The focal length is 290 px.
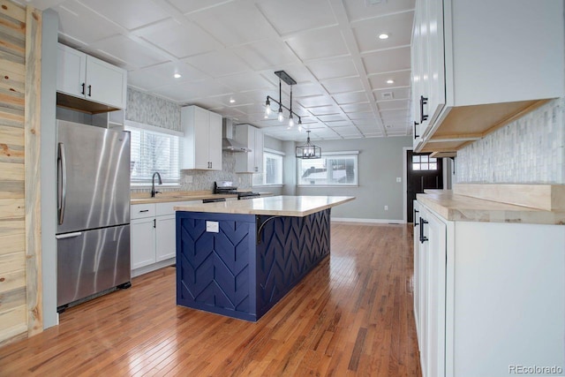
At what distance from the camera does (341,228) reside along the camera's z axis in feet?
23.0

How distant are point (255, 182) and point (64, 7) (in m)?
5.46

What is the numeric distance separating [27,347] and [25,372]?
1.12 feet

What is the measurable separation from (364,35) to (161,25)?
176 cm

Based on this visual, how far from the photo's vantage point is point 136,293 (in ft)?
9.53

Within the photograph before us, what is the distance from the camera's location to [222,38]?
2.66 m

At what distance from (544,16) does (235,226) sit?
2.06 metres

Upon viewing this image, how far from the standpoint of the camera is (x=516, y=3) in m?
1.03

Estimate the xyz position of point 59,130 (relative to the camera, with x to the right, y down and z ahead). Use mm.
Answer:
(-1867, -488, 2410)

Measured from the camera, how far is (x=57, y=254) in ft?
7.97

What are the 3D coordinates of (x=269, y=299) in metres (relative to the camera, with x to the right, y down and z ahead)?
(-0.11, 0.96, 2.48)

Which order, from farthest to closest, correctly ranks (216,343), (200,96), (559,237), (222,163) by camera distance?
(222,163) → (200,96) → (216,343) → (559,237)

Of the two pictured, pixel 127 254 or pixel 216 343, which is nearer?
pixel 216 343

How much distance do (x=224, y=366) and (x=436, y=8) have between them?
2.09m

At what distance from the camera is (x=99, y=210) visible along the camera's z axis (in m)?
2.78

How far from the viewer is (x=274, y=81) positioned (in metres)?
3.72

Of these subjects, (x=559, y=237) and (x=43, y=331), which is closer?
(x=559, y=237)

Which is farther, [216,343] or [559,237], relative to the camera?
[216,343]

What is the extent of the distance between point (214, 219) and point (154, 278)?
1568 mm

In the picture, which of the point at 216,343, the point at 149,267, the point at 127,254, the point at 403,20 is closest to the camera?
the point at 216,343

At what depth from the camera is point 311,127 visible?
6.51 meters

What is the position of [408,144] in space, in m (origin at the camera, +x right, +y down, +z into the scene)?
(3.33, -1.17, 7.62)

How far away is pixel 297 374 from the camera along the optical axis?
5.32 ft
